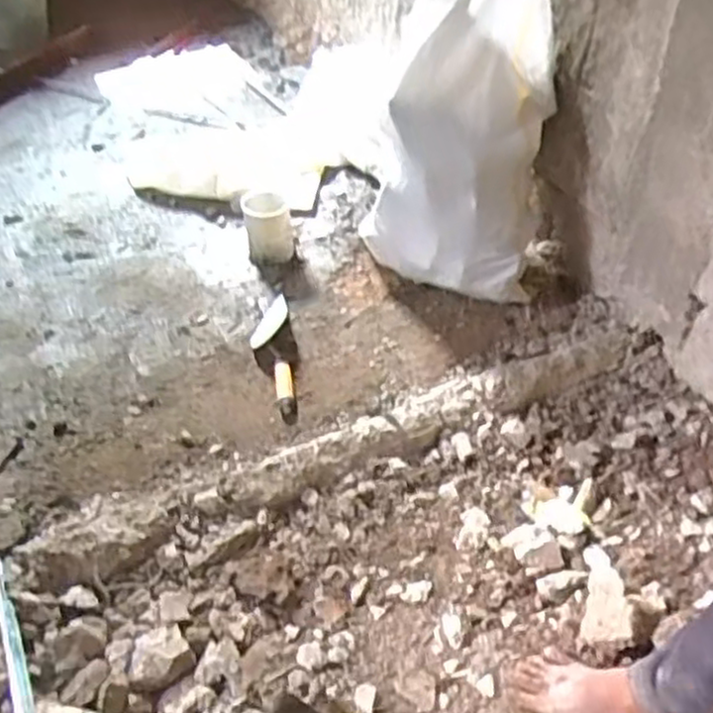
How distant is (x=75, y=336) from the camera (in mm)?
1279

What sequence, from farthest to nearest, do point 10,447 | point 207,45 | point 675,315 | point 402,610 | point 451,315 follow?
point 207,45
point 451,315
point 675,315
point 10,447
point 402,610

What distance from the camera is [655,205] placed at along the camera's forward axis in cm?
117.4

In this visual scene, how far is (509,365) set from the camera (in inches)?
50.13

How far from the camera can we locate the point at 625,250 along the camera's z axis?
1.26m

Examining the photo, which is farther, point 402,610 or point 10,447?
point 10,447

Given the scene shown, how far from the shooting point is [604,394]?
1261 mm

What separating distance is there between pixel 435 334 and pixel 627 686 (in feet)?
2.26

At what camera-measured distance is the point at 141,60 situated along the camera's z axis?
1.85 metres

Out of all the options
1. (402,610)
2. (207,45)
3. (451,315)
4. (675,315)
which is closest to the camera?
(402,610)

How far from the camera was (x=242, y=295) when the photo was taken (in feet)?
4.50

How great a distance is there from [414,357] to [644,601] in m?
0.56

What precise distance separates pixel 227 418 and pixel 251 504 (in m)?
0.17

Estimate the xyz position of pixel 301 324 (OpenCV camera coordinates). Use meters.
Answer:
(-0.096, -0.056, 1.325)

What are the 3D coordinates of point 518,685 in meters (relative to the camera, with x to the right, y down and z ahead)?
(0.186, 0.378, 0.845)

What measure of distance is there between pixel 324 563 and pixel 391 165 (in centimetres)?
66.1

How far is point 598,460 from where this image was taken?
45.25 inches

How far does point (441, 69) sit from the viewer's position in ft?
3.66

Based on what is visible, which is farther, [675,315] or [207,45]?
[207,45]

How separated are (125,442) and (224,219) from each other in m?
0.55

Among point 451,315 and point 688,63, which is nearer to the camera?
point 688,63

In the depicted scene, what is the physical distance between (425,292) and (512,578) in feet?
1.91

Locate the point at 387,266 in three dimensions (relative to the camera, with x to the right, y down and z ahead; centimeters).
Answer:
(5.8, -16.5, 140.5)
